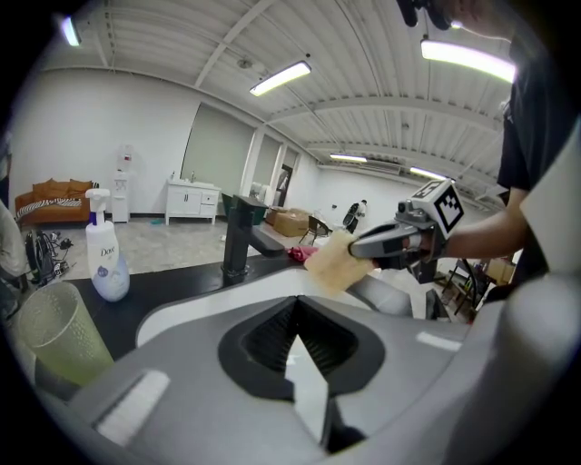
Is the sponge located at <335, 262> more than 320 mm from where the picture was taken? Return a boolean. False
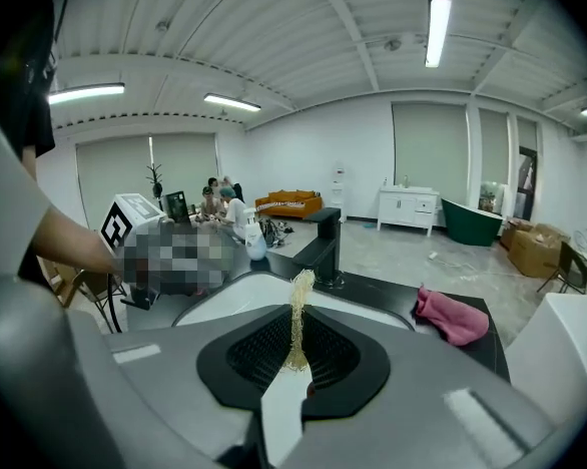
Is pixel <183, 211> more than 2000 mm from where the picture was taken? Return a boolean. True
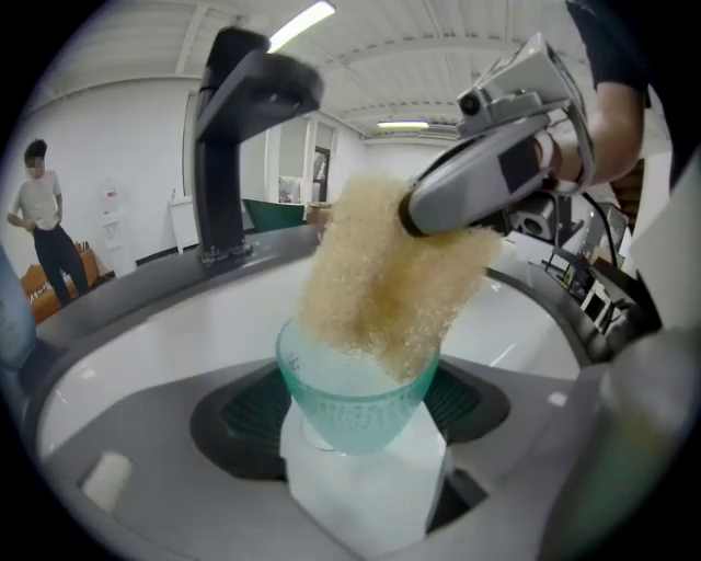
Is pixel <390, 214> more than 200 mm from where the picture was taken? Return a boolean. False
